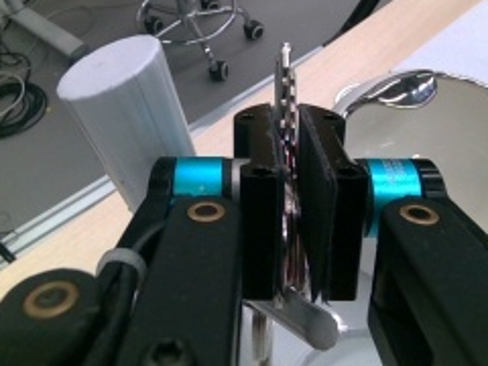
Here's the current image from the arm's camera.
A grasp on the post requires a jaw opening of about 18mm.
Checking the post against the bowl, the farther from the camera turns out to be the bowl.
